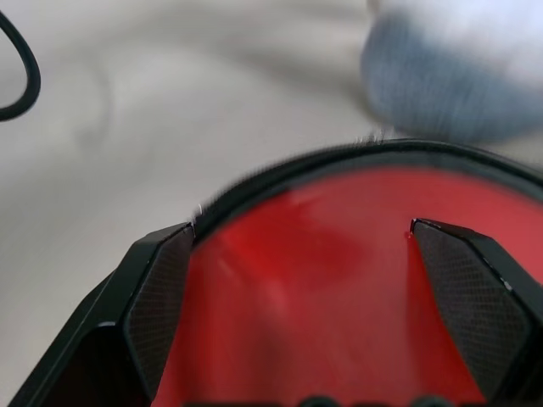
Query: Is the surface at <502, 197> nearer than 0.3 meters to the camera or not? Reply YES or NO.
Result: YES
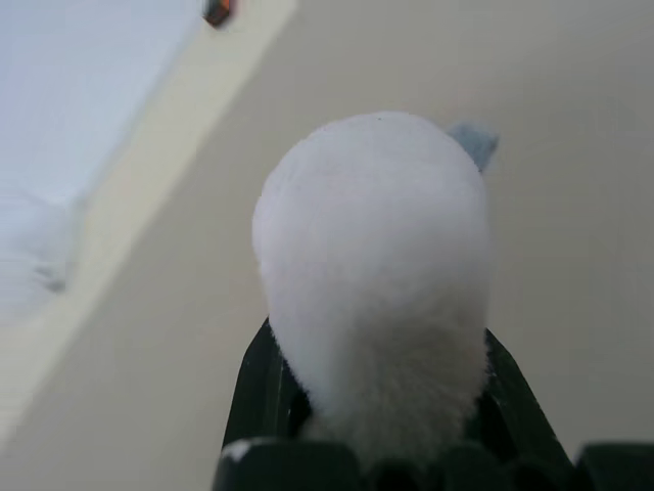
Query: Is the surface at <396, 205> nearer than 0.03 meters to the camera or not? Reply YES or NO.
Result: NO
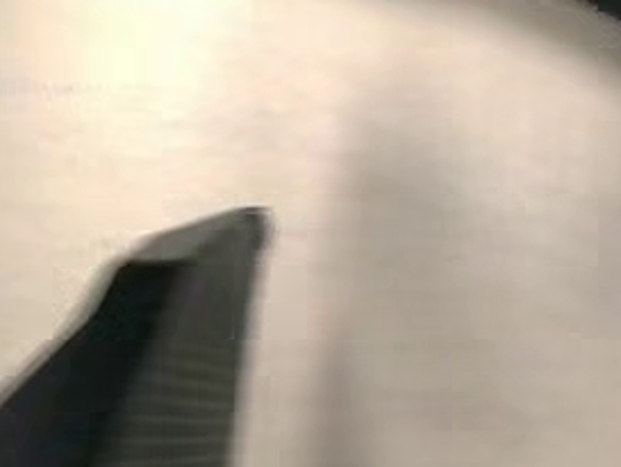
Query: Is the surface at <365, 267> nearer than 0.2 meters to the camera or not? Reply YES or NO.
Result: YES
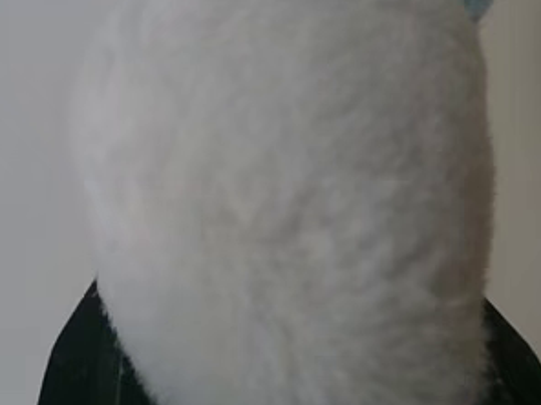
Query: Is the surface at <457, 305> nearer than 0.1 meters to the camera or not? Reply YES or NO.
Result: YES
